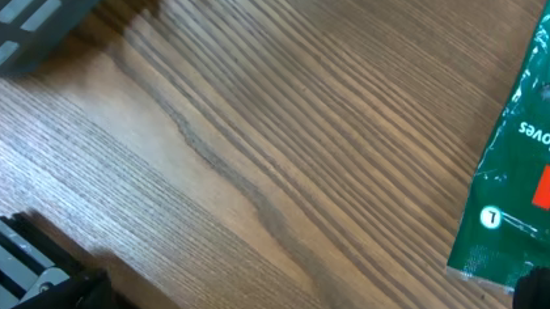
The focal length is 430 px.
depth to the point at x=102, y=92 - 12.4 inches
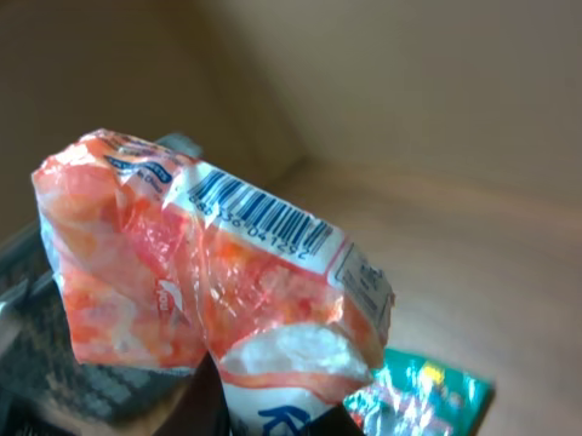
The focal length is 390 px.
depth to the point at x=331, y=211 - 30.1 inches
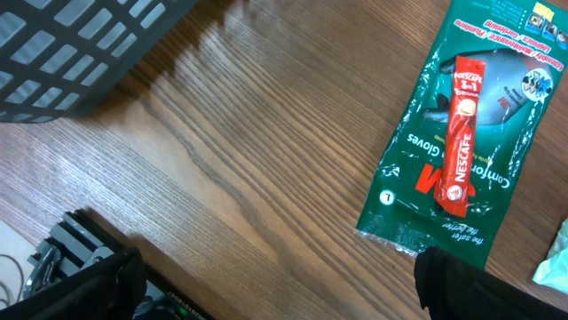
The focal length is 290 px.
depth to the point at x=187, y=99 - 11.9 inches
